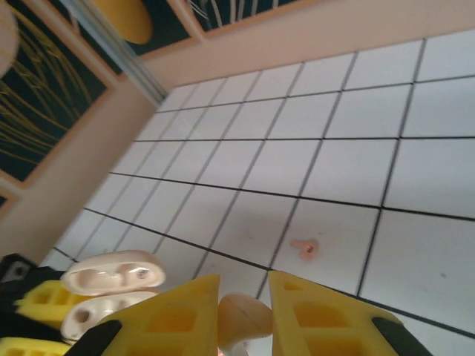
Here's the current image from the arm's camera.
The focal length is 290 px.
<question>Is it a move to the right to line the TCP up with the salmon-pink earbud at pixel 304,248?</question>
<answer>yes</answer>
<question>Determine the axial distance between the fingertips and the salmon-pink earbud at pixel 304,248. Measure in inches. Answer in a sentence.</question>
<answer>Looking down the gripper's axis, the fingertips are behind the salmon-pink earbud at pixel 304,248 by 7.3 inches.</answer>
